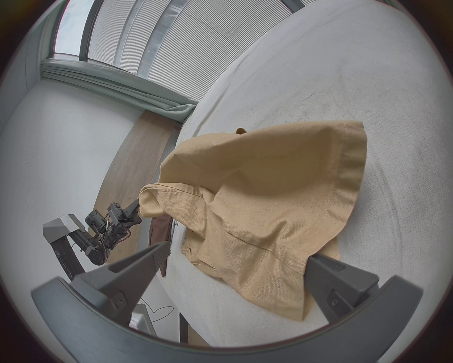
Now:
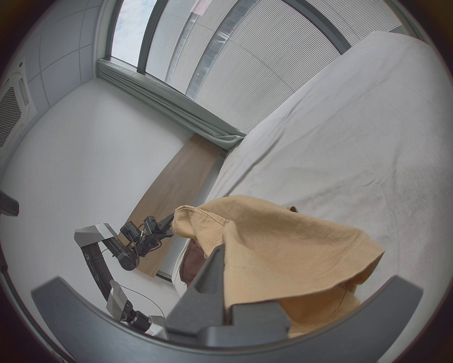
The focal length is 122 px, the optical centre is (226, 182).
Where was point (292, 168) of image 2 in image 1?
[234, 112]
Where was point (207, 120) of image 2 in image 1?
[155, 93]
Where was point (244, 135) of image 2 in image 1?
[196, 102]
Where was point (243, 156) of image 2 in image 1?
[194, 122]
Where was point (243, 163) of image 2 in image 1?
[194, 127]
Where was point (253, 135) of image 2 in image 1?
[204, 99]
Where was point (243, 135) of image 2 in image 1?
[195, 102]
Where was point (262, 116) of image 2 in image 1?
[213, 80]
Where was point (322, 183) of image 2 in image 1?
[261, 112]
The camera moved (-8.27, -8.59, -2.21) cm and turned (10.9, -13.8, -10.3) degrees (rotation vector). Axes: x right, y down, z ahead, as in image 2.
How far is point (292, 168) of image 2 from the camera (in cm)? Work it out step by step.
Match in image 1: (234, 112)
Lens distortion: too large to triangulate
Depth by eye ≈ 37.6 cm
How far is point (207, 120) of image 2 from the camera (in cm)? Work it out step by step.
Match in image 1: (155, 93)
Lens distortion: too large to triangulate
Depth by eye ≈ 121.2 cm
